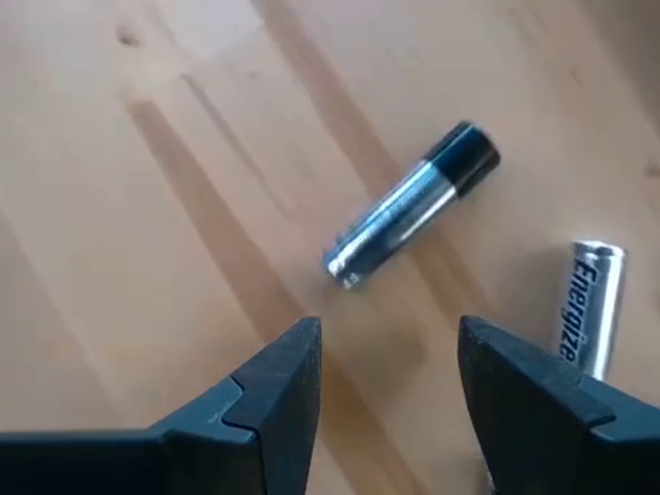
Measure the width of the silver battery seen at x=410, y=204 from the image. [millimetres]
11
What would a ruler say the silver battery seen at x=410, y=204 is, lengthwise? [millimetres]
48
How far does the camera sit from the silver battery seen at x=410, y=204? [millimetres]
106
